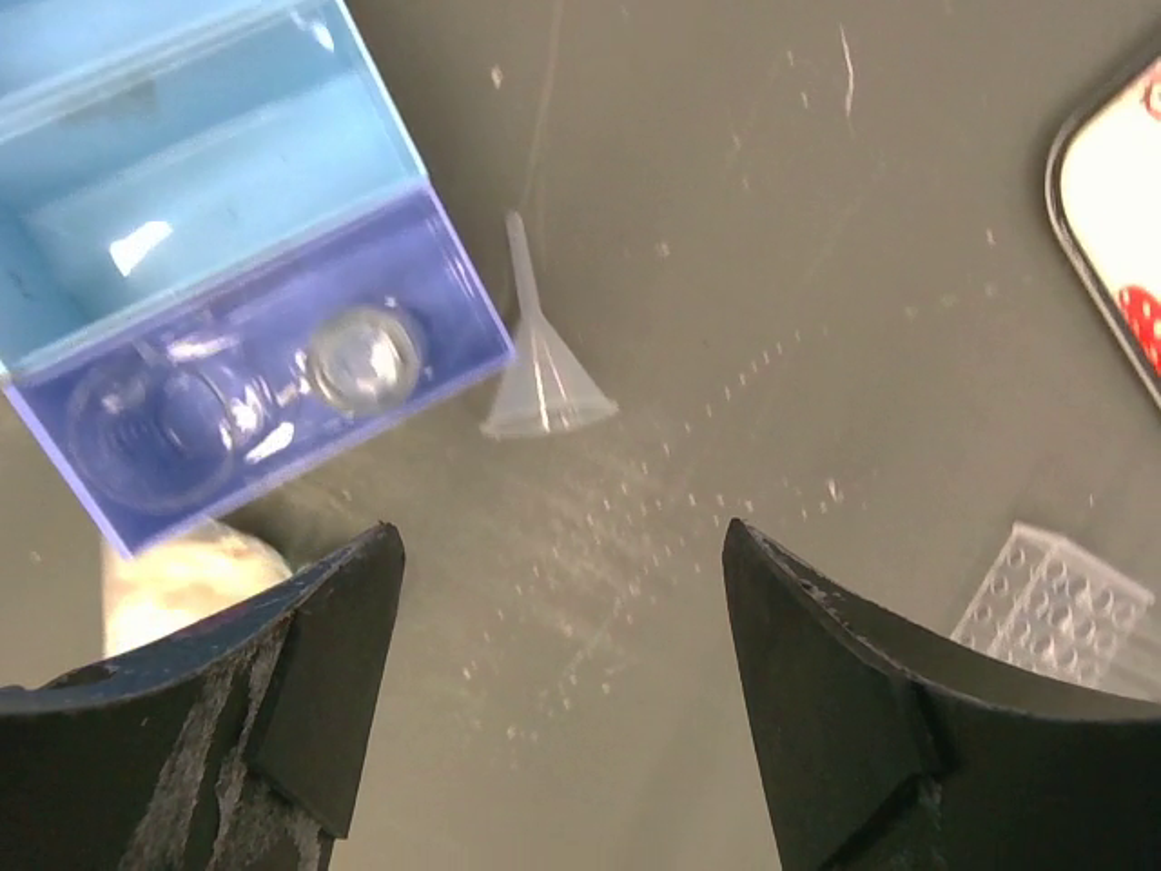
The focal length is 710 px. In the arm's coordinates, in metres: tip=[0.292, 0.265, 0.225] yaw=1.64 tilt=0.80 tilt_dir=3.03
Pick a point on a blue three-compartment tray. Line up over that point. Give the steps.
Blue three-compartment tray: pixel (240, 282)
Going straight down, the gripper lands at: (492, 444)
Error right in the picture ≈ -0.099 m
Error up in the picture ≈ 0.069 m
Picture right, in the arm's axes = (cos(yaw), sin(yaw)) = (cos(1.64), sin(1.64)) = (-0.069, 0.998)
Picture up, in the arm's axes = (-sin(yaw), cos(yaw)) = (-0.998, -0.069)
Move = error right × picture right + error up × picture up = -0.099 × (-0.069, 0.998) + 0.069 × (-0.998, -0.069) = (-0.062, -0.104) m
Target = tip + move = (0.292, 0.265) + (-0.062, -0.104) = (0.230, 0.161) m
Distance to move = √((-0.062)² + (-0.104)²) = 0.121 m
Lined up already (within 0.02 m)? 0.121 ≥ 0.02, so no
